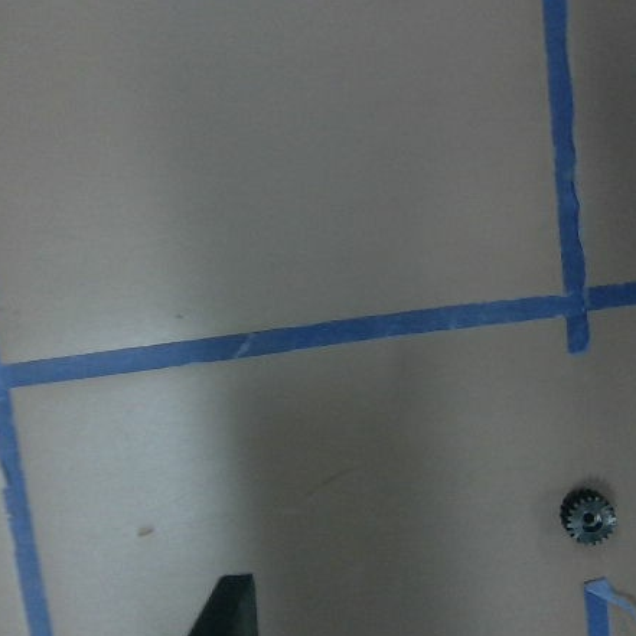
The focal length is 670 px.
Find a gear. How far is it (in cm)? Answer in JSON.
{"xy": [587, 515], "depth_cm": 28.9}
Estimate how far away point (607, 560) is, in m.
0.296
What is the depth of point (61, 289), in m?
0.273
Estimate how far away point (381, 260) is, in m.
0.276
